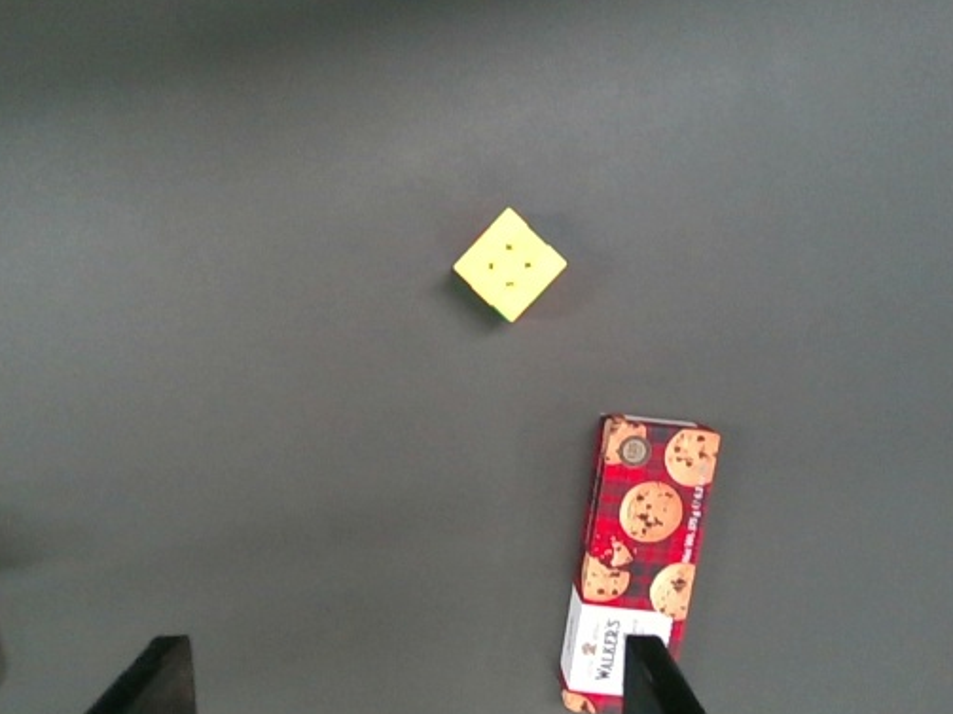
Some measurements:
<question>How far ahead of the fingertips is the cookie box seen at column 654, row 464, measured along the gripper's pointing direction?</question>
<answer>38.6 centimetres</answer>
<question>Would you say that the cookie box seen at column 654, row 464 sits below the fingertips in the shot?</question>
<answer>No</answer>
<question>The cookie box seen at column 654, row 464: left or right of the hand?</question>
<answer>Right</answer>
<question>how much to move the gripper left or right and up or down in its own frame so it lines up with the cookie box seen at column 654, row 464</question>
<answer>Right by 16.2 centimetres, down by 4.6 centimetres</answer>
